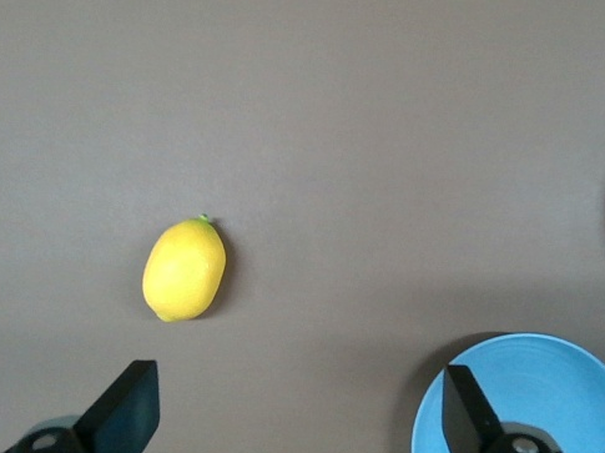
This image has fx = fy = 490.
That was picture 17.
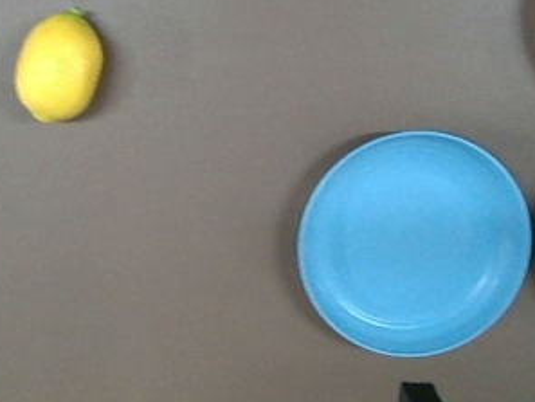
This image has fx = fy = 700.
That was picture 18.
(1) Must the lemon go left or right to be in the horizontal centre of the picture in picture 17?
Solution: Right.
